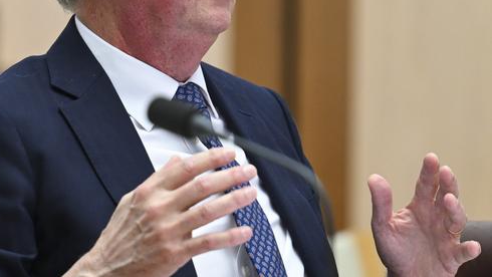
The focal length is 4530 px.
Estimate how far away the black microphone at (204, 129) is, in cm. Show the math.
Edges: (151, 102), (333, 219)
True size across the line of sight ~ 19.3 cm
Apparent size = sqrt((333 - 151)**2 + (219 - 102)**2) = 216 px
Depth = focal length * true size / apparent size = 4530 * 19.3 / 216 = 404.8 cm
